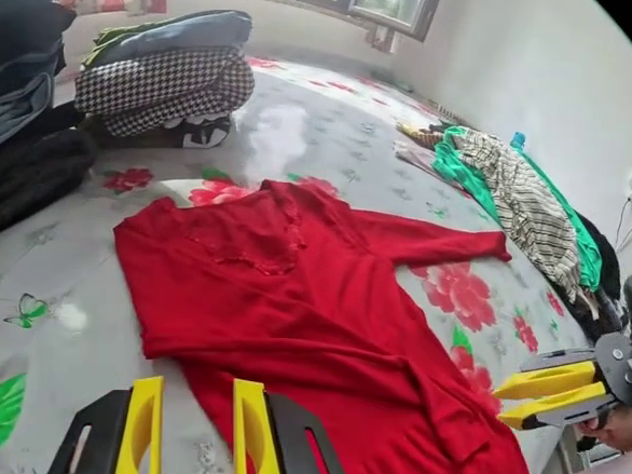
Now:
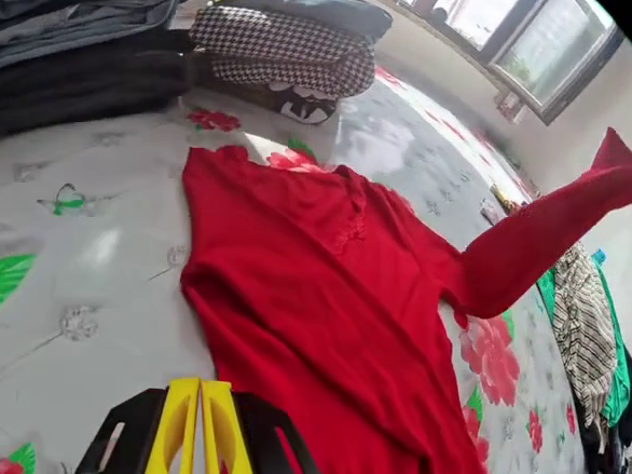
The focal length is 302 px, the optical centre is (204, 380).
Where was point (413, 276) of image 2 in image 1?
[362, 260]
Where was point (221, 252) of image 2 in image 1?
[185, 309]
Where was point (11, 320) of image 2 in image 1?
[27, 441]
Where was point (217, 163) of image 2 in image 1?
[147, 224]
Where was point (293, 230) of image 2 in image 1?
[241, 263]
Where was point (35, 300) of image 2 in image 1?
[41, 417]
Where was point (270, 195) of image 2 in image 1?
[209, 236]
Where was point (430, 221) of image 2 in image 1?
[355, 192]
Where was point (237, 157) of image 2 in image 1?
[166, 208]
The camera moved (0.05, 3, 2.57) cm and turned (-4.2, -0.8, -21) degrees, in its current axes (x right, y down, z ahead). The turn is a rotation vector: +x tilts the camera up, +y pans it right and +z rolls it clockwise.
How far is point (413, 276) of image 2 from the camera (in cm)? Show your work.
Same point in image 1: (362, 260)
Lens distortion: too large to triangulate
Depth by eye ≈ 33.5 cm
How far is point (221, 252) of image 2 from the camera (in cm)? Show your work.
Same point in image 1: (185, 309)
Lens distortion: too large to triangulate
Depth by eye ≈ 27.9 cm
